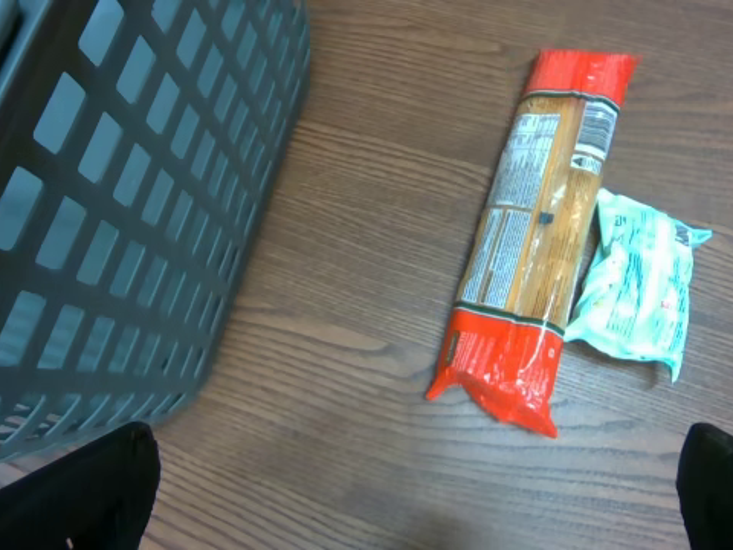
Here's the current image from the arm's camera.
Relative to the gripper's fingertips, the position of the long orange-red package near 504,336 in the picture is higher.
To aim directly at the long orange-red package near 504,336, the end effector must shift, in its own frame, down.
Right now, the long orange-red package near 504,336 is 24.2 centimetres from the gripper tips.
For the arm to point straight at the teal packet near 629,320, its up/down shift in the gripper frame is 10.1 centimetres down.
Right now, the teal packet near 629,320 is 28.2 centimetres from the gripper tips.
